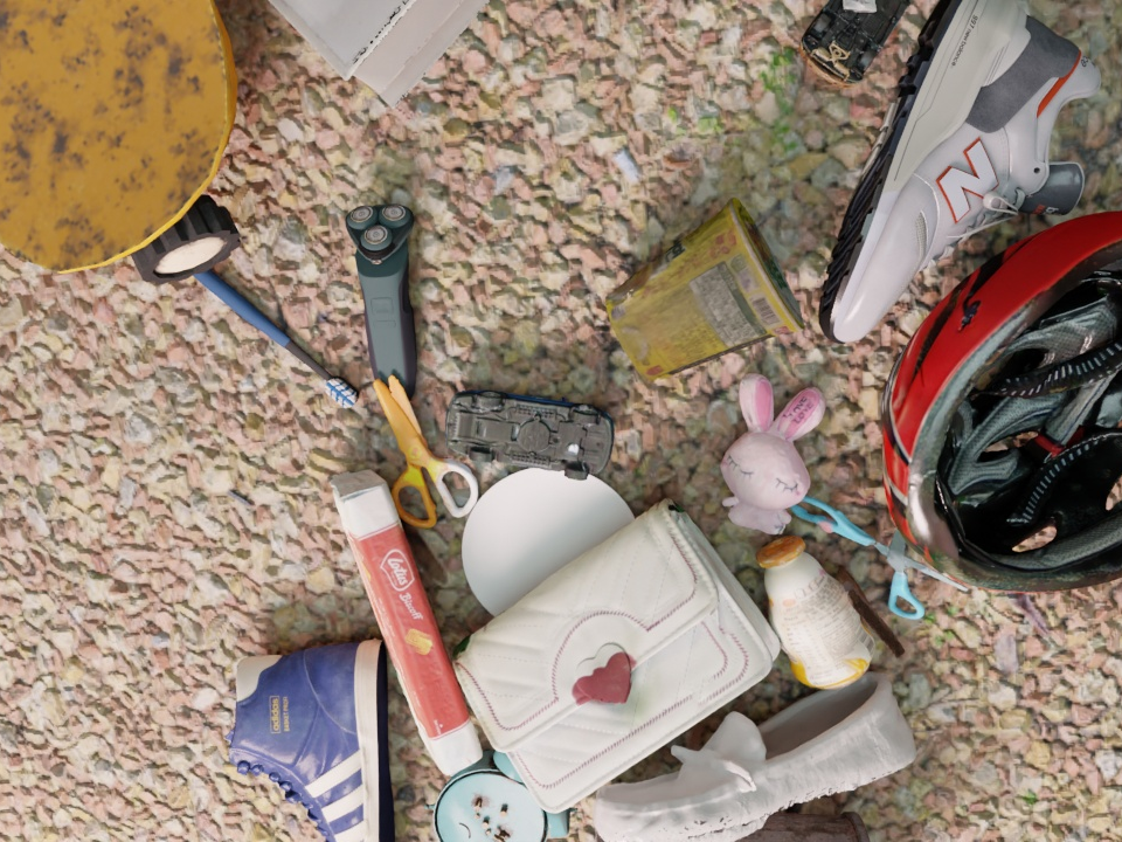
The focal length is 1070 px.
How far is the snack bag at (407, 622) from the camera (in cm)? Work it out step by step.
Opposite edges: (353, 472), (460, 771)
Actual size parallel to the image plane ≈ 23.3 cm
Apparent size = sqrt((460 - 353)^2 + (771 - 472)^2) = 318 px
Distance = focal length * actual size / apparent size = 1070 * 23.3 / 318 = 78.4 cm
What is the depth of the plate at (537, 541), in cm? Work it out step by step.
Opposite edges: (469, 587), (611, 487)
Actual size parallel to the image plane ≈ 13.0 cm
Apparent size = sqrt((611 - 469)^2 + (587 - 487)^2) = 174 px
Distance = focal length * actual size / apparent size = 1070 * 13.0 / 174 = 79.9 cm
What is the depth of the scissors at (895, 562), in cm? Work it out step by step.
Opposite edges: (789, 508), (924, 616)
Actual size parallel to the image plane ≈ 12.2 cm
Apparent size = sqrt((924 - 789)^2 + (616 - 508)^2) = 173 px
Distance = focal length * actual size / apparent size = 1070 * 12.2 / 173 = 75.5 cm
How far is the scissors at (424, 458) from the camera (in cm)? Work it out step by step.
Opposite edges: (389, 375), (435, 524)
Actual size parallel to the image plane ≈ 11.3 cm
Apparent size = sqrt((435 - 389)^2 + (524 - 375)^2) = 156 px
Distance = focal length * actual size / apparent size = 1070 * 11.3 / 156 = 77.5 cm
